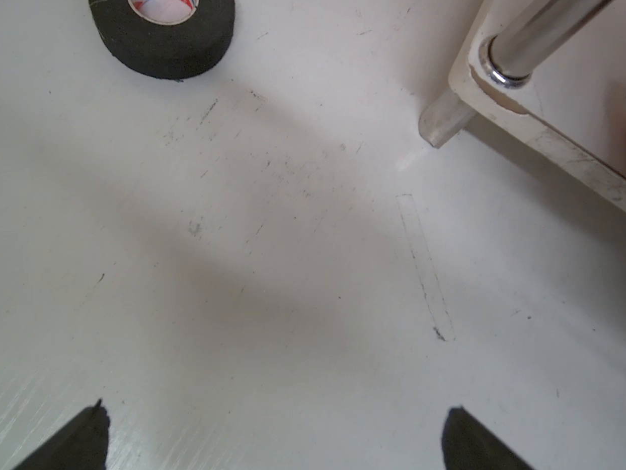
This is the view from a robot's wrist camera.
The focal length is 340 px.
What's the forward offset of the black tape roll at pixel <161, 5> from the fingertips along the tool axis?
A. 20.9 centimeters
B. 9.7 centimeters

A

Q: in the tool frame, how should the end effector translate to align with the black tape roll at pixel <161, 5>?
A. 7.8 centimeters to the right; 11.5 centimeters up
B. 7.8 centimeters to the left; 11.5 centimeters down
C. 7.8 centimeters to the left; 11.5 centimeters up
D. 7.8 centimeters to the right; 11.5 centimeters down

C

